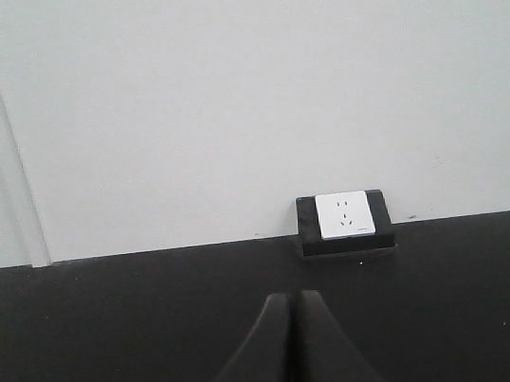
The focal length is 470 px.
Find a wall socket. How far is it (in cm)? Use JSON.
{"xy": [344, 212], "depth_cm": 76.3}
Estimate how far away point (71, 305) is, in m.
0.652
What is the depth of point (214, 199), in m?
0.786
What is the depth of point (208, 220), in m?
0.799
